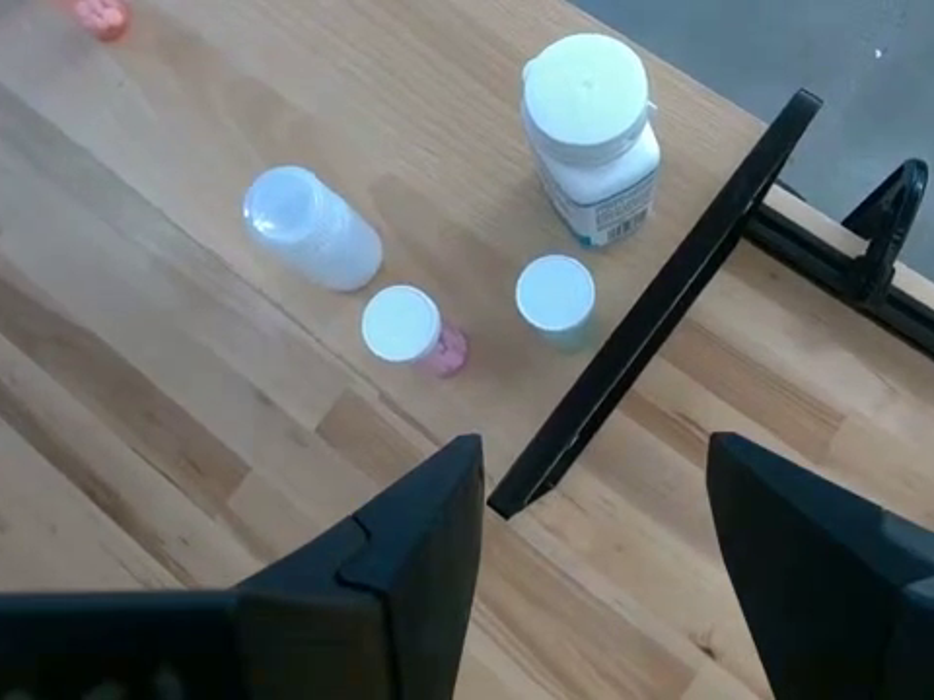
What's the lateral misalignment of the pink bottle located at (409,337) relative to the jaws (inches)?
Left by 2.2 in

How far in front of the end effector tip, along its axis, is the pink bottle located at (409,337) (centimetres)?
About 10.6 cm

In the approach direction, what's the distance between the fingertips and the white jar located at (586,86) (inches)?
About 4.7 in

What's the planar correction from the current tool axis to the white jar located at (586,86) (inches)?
Right by 0.1 in; up by 2.5 in

